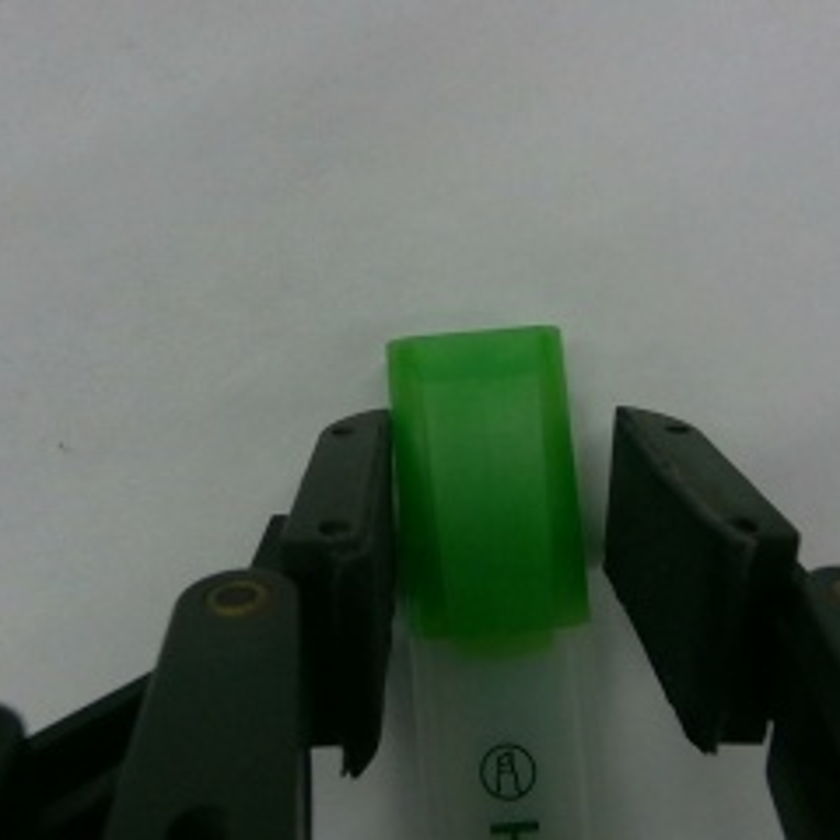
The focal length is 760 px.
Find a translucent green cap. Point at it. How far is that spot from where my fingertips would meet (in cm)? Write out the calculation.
Where the fingertips would meet: at (506, 471), depth ≈ 11.4 cm
Translucent green cap: at (484, 449), depth ≈ 8.9 cm
Ahead = object depth - fingertip depth = 8.9 - 11.4 = -2.5 cm
Right of the fingertips ≈ -0.5 cm
Down from the fingertips ≈ -0.4 cm
Total distance = sqrt(ahead^2 + right^2 + down^2) = sqrt((-2.5)^2 + (-0.5)^2 + (-0.4)^2) = 2.6 cm
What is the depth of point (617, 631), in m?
0.110
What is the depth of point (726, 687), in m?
0.071
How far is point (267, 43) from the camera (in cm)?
11.8
